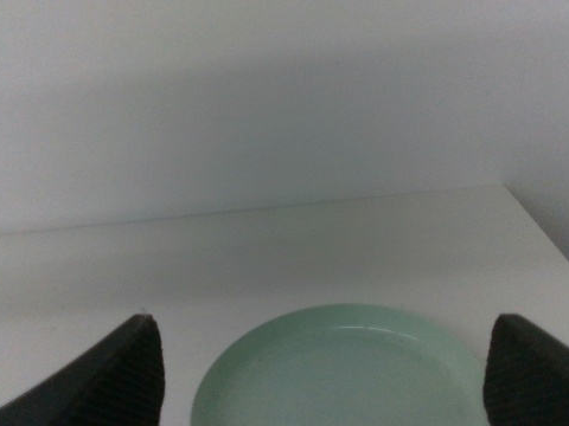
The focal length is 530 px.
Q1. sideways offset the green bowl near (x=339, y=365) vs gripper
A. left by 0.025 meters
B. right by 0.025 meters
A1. B.

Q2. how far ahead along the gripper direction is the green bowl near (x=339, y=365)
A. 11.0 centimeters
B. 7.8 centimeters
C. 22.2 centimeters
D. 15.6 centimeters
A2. C.

